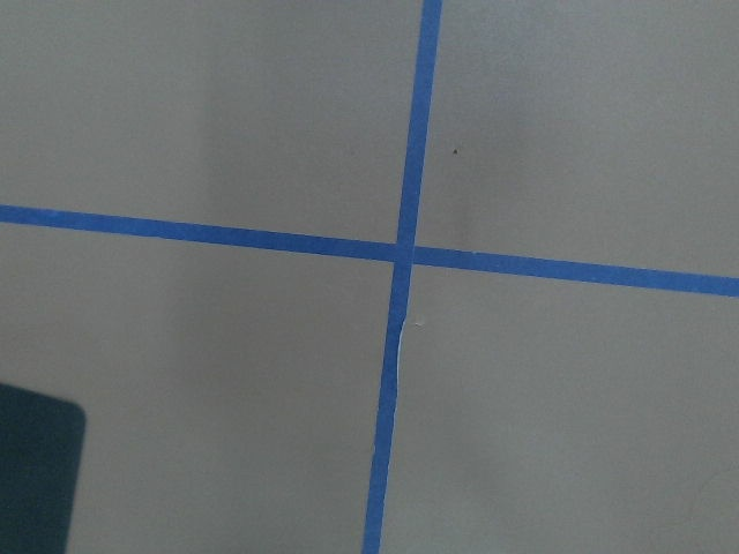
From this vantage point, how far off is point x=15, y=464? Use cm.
Roughly 32.3 cm from the viewpoint.
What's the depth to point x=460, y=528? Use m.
Close to 0.306 m.
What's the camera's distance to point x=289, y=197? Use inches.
Around 11.6 in.
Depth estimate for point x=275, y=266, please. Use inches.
Maybe 11.7 in.
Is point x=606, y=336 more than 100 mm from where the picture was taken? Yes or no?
yes
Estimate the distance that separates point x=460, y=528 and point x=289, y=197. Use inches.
Approximately 8.3 in.
